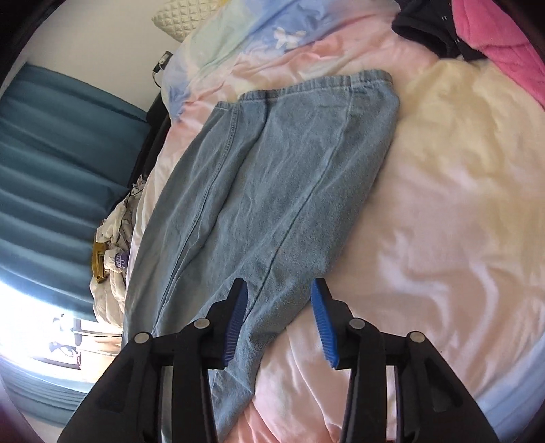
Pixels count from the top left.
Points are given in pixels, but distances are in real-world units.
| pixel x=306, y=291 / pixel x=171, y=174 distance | 39.6 centimeters |
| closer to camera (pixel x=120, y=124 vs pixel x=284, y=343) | pixel x=284, y=343 |
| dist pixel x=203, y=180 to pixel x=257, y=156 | 12.8 centimeters |
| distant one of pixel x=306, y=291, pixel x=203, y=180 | pixel x=203, y=180 |
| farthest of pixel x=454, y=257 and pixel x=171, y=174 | pixel x=171, y=174 |
